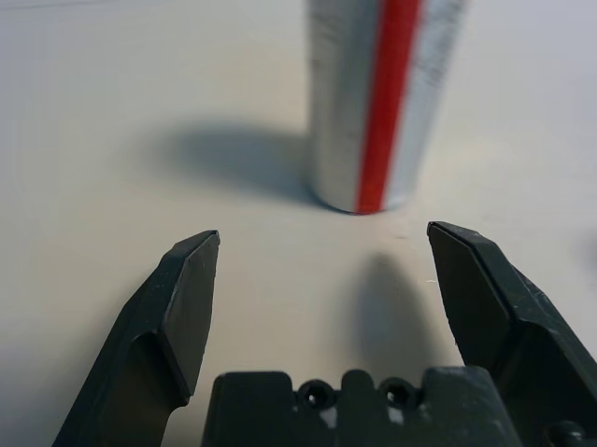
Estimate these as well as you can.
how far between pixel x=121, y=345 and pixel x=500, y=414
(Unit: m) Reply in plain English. Roughly 0.069 m.
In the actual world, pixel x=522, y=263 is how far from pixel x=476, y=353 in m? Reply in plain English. About 0.064 m apart.
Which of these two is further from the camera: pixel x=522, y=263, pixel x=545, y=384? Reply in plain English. I'd go with pixel x=522, y=263.
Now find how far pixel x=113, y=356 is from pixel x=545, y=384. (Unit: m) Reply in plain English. Roughly 0.087 m in a straight line.
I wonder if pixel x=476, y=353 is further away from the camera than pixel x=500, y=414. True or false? True
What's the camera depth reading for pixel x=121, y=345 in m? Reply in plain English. Estimated at 0.073 m.
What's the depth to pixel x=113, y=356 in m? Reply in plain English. Looks like 0.071 m.
